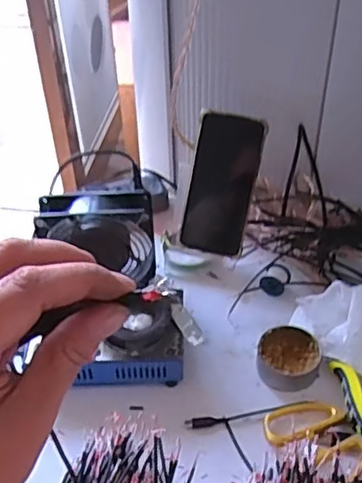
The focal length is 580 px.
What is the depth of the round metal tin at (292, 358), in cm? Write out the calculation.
Endpoints: (288, 325), (288, 392)
Real size ≈ 6.8 cm
Size in pixels = 392 - 325 = 67 px
Depth = focal length · real size / size in pixels = 580 · 6.8 / 67 = 58.9 cm
